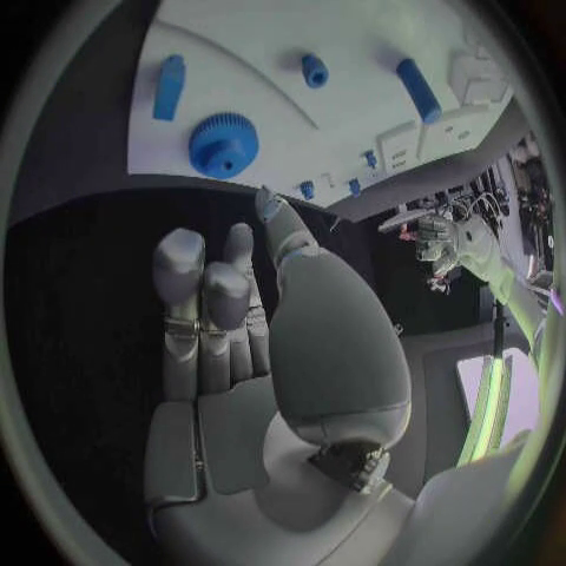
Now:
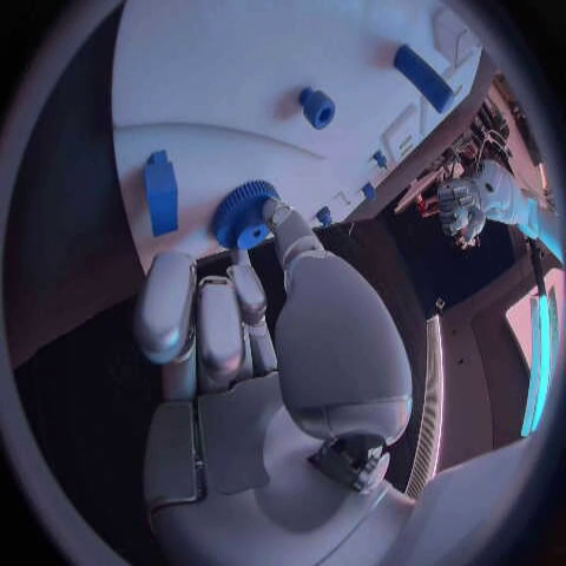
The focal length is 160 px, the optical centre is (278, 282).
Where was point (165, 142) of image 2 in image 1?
[185, 49]
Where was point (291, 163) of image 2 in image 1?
[284, 116]
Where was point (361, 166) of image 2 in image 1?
[352, 159]
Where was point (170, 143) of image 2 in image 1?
[188, 51]
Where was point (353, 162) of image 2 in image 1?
[344, 147]
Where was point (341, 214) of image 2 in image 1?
[324, 196]
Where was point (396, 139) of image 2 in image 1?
[390, 147]
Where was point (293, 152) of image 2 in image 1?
[288, 106]
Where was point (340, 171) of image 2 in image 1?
[329, 149]
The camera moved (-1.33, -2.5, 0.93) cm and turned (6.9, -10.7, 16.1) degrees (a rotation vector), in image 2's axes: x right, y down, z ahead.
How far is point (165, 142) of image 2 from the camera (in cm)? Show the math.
Match in image 1: (185, 49)
Lens distortion: too large to triangulate
Estimated depth ~ 4.8 cm
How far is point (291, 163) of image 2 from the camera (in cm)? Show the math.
Match in image 1: (284, 116)
Lens distortion: too large to triangulate
Estimated depth ~ 10.9 cm
